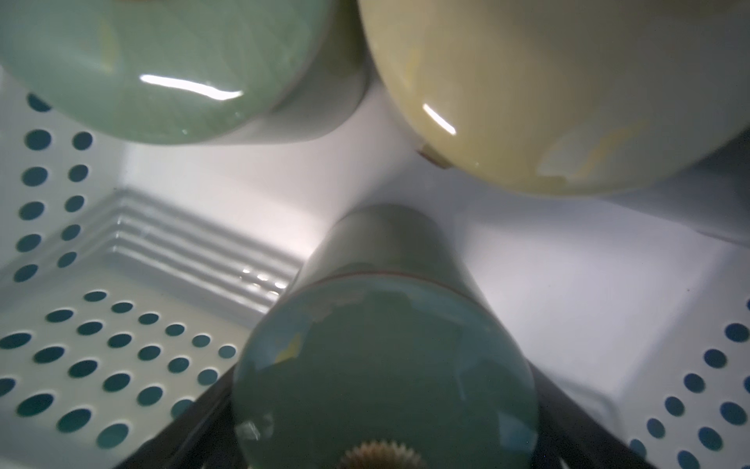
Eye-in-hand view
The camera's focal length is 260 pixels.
1. The white basket at pixel (x=615, y=294) sits on which side of the fingers, left or right?
(A) left
(B) right
(B)
2. Camera-to-white basket at pixel (x=615, y=294) range?
(A) 12.1 inches
(B) 5.8 inches
(B)
